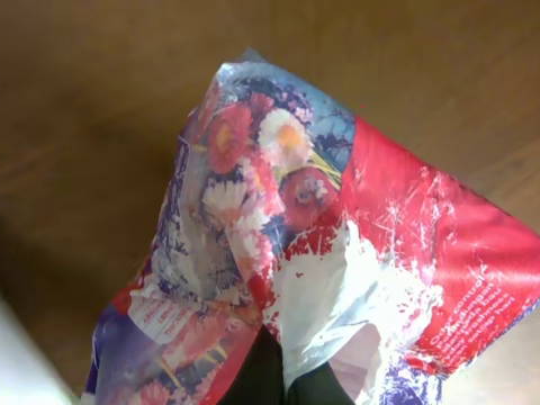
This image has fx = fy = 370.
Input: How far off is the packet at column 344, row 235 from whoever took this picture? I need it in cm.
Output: About 8.4 cm
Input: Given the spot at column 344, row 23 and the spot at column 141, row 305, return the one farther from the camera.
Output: The spot at column 344, row 23
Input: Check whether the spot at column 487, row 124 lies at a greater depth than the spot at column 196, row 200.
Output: Yes
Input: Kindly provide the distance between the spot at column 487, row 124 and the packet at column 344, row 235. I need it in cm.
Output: About 27.4 cm
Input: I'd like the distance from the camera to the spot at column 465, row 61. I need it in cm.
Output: About 28.3 cm
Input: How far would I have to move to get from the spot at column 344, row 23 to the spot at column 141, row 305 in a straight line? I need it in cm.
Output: About 21.9 cm
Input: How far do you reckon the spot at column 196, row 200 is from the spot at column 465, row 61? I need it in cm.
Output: About 27.8 cm
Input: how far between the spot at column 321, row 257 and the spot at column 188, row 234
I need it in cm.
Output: About 3.8 cm
